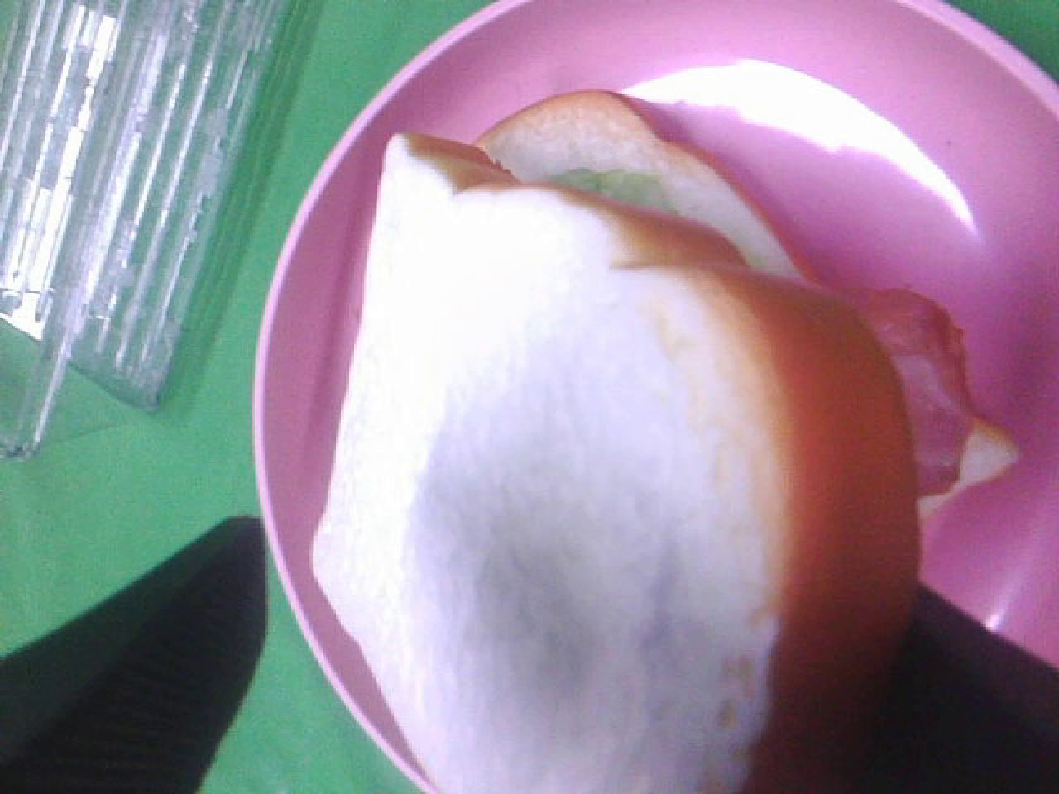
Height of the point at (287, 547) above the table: 29 millimetres
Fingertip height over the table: 94 millimetres
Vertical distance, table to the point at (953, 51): 23 millimetres
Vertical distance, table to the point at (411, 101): 26 millimetres
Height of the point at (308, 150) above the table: 0 millimetres
